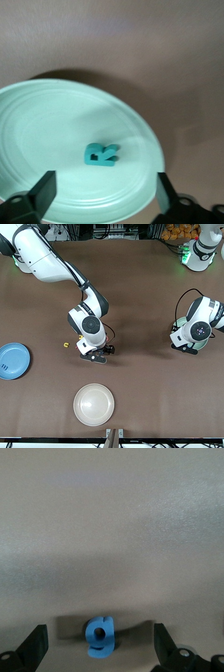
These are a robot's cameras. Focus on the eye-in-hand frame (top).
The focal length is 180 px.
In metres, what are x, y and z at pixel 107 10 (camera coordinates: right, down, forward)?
(-0.003, -0.079, 0.141)

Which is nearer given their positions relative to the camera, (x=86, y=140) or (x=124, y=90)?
(x=124, y=90)

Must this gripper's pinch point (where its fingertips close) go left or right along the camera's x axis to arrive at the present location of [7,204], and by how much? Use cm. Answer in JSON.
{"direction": "left", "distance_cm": 5.5}

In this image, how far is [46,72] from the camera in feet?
0.55

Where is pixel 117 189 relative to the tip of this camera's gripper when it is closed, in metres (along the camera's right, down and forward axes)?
(0.012, 0.033, 0.061)

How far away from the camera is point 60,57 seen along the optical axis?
6.32 inches

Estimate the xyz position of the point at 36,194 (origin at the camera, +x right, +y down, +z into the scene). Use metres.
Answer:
(-0.049, 0.053, 0.117)

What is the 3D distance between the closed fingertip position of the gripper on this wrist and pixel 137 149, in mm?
49

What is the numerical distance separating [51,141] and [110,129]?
6.9 cm

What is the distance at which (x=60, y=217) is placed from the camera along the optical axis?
0.782 feet

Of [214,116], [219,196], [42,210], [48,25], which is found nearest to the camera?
[42,210]

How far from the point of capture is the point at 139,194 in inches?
8.30

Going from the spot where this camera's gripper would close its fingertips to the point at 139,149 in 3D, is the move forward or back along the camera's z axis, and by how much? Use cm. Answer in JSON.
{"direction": "forward", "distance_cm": 2.8}

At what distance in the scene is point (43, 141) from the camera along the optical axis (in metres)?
0.20

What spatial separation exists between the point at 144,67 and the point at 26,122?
13.2 cm

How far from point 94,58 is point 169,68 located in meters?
0.07

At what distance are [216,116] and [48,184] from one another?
0.538 feet

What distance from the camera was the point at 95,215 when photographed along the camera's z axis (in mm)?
235

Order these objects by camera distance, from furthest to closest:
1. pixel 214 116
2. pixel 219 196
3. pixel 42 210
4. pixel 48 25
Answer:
pixel 219 196 → pixel 214 116 → pixel 48 25 → pixel 42 210

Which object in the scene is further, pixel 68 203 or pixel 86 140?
pixel 68 203

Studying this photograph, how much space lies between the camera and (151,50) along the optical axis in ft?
0.50

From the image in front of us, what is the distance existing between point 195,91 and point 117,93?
0.07 metres

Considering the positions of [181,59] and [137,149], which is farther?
[137,149]

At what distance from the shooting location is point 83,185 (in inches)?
9.01

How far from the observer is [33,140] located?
20.2cm

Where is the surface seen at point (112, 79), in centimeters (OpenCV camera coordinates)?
(0.0, -3.0, 16.6)

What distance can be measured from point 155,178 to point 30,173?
0.15m
